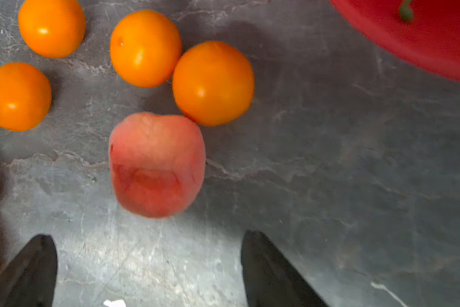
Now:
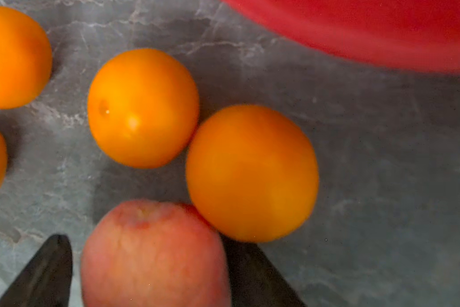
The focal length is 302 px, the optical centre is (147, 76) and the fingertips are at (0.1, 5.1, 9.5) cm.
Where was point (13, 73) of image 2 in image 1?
[61, 30]
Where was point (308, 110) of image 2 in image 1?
[257, 53]
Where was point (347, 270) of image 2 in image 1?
[284, 158]
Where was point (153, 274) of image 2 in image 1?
[159, 135]
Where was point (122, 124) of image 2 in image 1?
[132, 51]
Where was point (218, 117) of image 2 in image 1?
[192, 49]
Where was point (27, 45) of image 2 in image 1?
[71, 11]
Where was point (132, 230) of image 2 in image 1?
[149, 116]
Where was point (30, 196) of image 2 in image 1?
[65, 126]
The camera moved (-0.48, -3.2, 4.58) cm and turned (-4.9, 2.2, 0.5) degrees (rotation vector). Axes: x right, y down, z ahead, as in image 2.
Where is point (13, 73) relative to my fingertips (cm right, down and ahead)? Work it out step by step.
Match in image 1: (61, 30)
Lens distortion: small
Corrected for the turn = (61, 30) rotated by (4.9, -2.2, -0.5) degrees = (46, 3)
Disparity in y = 3 − 73 = -70 px
Pixels from centre = 3 − 76 = -73 px
Depth = (focal length × move down − pixels from centre × move ahead) ÷ disparity = (302 × (-3.2) − (-73) × 4.58) ÷ (-70) = (-966.4 − (-334.34)) ÷ (-70) = -632.06 ÷ (-70) = 9.0 cm
Right of the camera = (x − centre x) × depth ÷ focal length = (13 − 147) × 9.0 ÷ 302 = -4.0 cm
Down from the camera = (y − centre y) × depth ÷ focal length = (73 − 76) × 9.0 ÷ 302 = -0.1 cm
From the fingertips = (right, down, depth) − fingertips = (-4.0, -0.1, 9.0) − (0.1, 5.1, 9.5) = (-4.1, -5.2, -0.5) cm
Between the fingers? no
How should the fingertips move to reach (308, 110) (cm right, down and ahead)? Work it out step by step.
Match in image 1: (257, 53)
Lens distortion: small
Corrected for the turn = (257, 53) rotated by (4.9, -2.2, -0.5) degrees = (245, 26)
Disparity in y = 26 − 110 = -84 px
Pixels from centre = 26 − 76 = -50 px
Depth = (focal length × move down − pixels from centre × move ahead) ÷ disparity = (302 × (-3.2) − (-50) × 4.58) ÷ (-84) = (-966.4 − (-229)) ÷ (-84) = -737.4 ÷ (-84) = 8.8 cm
Right of the camera = (x − centre x) × depth ÷ focal length = (308 − 147) × 8.8 ÷ 302 = 4.7 cm
Down from the camera = (y − centre y) × depth ÷ focal length = (110 − 76) × 8.8 ÷ 302 = 1.0 cm
From the fingertips = (right, down, depth) − fingertips = (4.7, 1.0, 8.8) − (0.1, 5.1, 9.5) = (4.6, -4.1, -0.7) cm
Between the fingers? no
